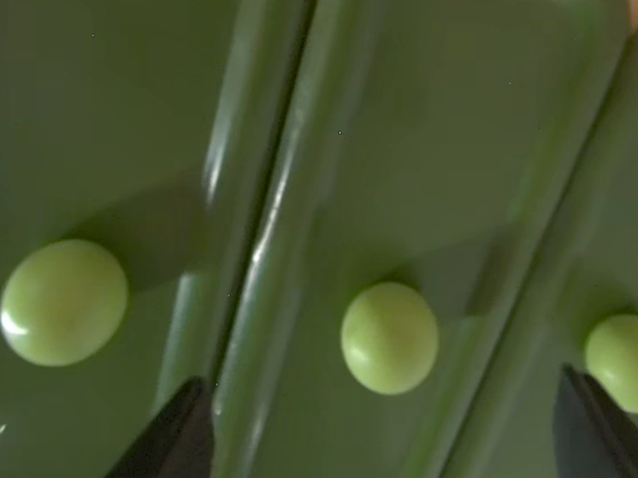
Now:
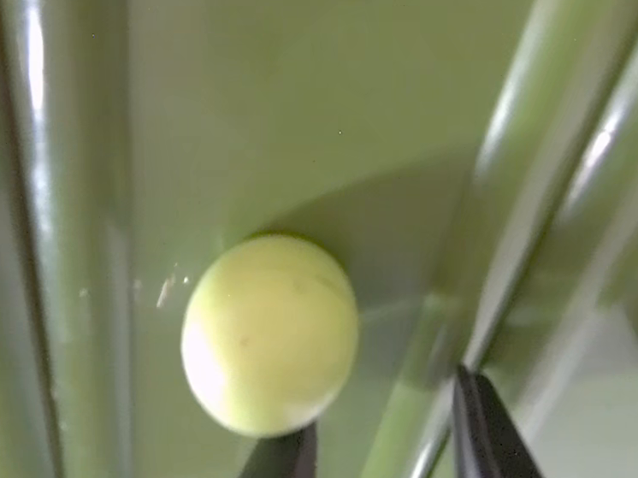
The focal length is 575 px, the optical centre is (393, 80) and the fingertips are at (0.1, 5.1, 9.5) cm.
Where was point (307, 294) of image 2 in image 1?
[406, 308]
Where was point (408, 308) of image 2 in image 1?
[454, 327]
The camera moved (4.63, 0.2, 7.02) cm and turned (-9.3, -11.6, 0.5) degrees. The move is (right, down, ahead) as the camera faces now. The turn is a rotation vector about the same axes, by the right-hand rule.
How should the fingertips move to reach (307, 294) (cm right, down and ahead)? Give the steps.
In image 1: (406, 308)
Lens distortion: small
With the camera's turn undone = (406, 308) rotated by (9.3, 11.6, -0.5) degrees = (523, 209)
Shift in x = 523 - 307 = 216 px
Pixels from centre = 523 - 393 = 130 px
Depth = (focal length * move right - pixels from centre * move ahead) / shift = (575 * 4.63 - 130 * 7.02) / 216 = (2662.25 - 912.6) / 216 = 1749.65 / 216 = 8.1 cm
Right of the camera: about -1.2 cm
Down from the camera: about 2.8 cm
From the fingertips = (right, down, depth) - fingertips = (-1.2, 2.8, 8.1) - (0.1, 5.1, 9.5) = (-1.3, -2.3, -1.4) cm
Is that point where the fingertips would close? no
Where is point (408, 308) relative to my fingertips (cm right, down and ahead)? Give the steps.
In image 1: (454, 327)
Lens distortion: small
With the camera's turn undone = (454, 327) rotated by (9.3, 11.6, -0.5) degrees = (571, 229)
Shift in x = 571 - 408 = 163 px
Pixels from centre = 571 - 393 = 178 px
Depth = (focal length * move right - pixels from centre * move ahead) / shift = (575 * 4.63 - 178 * 7.02) / 163 = (2662.25 - 1249.56) / 163 = 1412.69 / 163 = 8.7 cm
Right of the camera: about 0.2 cm
Down from the camera: about 3.2 cm
From the fingertips = (right, down, depth) - fingertips = (0.2, 3.2, 8.7) - (0.1, 5.1, 9.5) = (0.1, -1.9, -0.8) cm
Is that point where the fingertips would close? no
